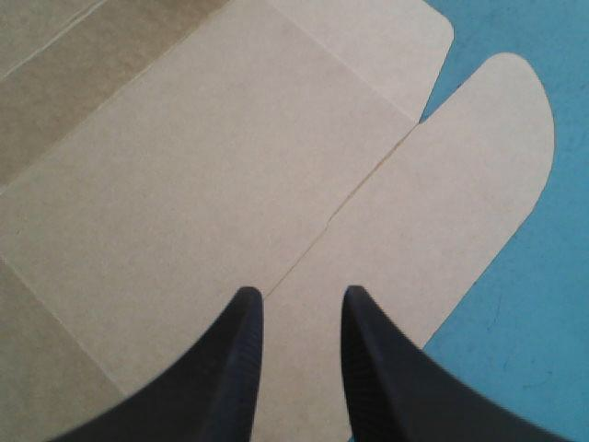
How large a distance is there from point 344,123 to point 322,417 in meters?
0.20

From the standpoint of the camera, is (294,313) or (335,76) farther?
(335,76)

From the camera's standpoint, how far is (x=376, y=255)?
31.3cm

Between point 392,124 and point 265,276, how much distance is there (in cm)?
15.1

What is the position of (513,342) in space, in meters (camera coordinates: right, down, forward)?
(0.142, 0.092, 0.296)

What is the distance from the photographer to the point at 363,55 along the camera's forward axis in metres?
0.37

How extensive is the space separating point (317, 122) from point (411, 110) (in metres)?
0.07

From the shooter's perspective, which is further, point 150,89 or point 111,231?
point 150,89

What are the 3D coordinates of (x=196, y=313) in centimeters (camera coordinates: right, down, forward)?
(-6.3, 7.5, 29.9)

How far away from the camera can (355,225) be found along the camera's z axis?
12.62 inches

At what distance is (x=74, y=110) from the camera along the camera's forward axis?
349mm

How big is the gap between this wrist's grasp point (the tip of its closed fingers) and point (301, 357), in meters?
0.18

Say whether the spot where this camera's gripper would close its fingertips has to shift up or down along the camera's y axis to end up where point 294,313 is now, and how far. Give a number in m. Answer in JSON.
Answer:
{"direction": "down", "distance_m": 0.043}

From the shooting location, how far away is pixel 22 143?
0.34 meters

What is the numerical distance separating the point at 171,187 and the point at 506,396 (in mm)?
260

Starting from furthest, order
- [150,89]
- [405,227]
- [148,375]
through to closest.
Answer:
1. [150,89]
2. [405,227]
3. [148,375]

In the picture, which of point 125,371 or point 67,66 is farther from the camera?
point 67,66

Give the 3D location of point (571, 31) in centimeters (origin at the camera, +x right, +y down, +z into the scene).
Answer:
(22.9, -13.8, 37.8)

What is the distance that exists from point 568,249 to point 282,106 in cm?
22.8

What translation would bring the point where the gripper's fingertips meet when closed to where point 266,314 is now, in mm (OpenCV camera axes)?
(-19, 43, 176)

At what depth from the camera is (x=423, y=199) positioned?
328 mm

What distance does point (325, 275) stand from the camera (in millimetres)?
308

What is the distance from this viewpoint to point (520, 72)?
1.197 feet

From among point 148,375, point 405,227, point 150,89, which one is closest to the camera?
point 148,375

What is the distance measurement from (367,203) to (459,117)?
103mm

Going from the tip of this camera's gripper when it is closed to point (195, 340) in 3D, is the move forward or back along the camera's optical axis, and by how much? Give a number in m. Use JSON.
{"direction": "forward", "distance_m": 0.171}

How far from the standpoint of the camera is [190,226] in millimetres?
318
